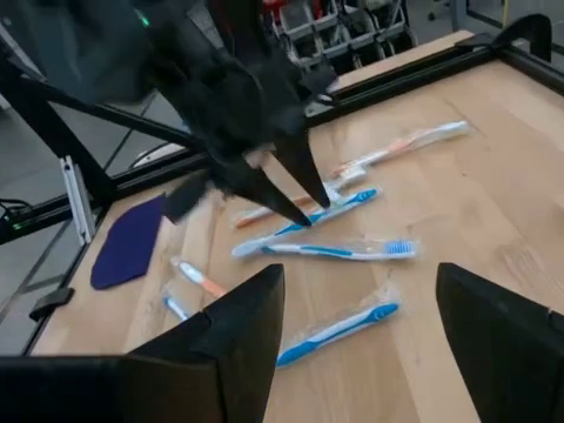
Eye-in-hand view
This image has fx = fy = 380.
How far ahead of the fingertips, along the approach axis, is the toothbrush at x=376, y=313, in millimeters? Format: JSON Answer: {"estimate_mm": 178}
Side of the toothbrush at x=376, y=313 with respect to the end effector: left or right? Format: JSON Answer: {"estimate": "right"}
